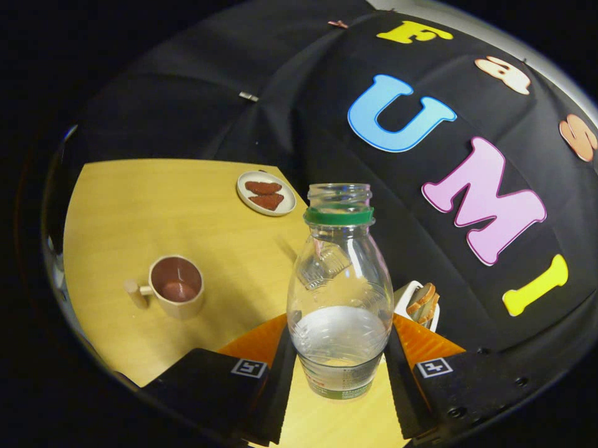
Is the small white plate at pixel (x=266, y=193) further away from the camera than the bottle at pixel (x=340, y=292)? Yes.
For this photo, is the cup at pixel (x=175, y=287) or the white dish at pixel (x=406, y=296) closer to the camera? Of the white dish at pixel (x=406, y=296) and the cup at pixel (x=175, y=287), the one nearer the lens is the cup.
The surface at (x=477, y=283) closer than 0.97 m to the lens? Yes.
What's the camera's distance to the surface at (x=241, y=142), in metres? From the lens, the surface at (x=241, y=142) is about 0.990 m away.
Is it the case that the surface at (x=486, y=183) is closer to the camera than the surface at (x=351, y=165)? Yes.
Who's closer to the camera, the surface at (x=285, y=187) or the surface at (x=457, y=300)? For the surface at (x=285, y=187) versus the surface at (x=457, y=300), closer to the camera is the surface at (x=457, y=300).
Camera-to-surface at (x=216, y=257) range, in metres? The range from the camera to the surface at (x=216, y=257) is 0.430 m.
